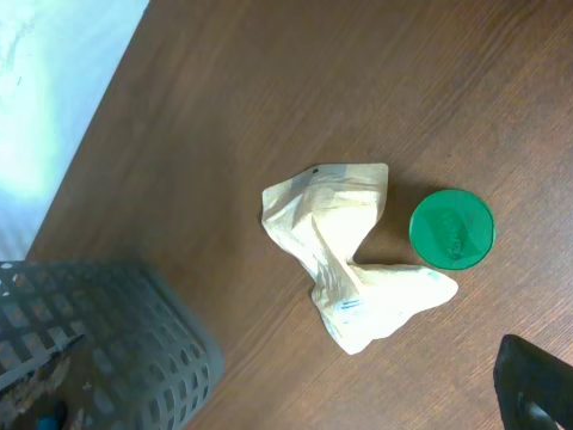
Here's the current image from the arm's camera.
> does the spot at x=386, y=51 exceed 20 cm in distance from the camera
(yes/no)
Yes.
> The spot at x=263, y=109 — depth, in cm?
About 46.8 cm.
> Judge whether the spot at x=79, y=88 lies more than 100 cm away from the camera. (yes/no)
No.
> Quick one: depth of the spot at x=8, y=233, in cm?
Somewhere near 62.5 cm.
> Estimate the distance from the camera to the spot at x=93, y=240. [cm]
The depth is 60.4 cm.
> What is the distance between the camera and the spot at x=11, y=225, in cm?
Somewhere near 61.9 cm.
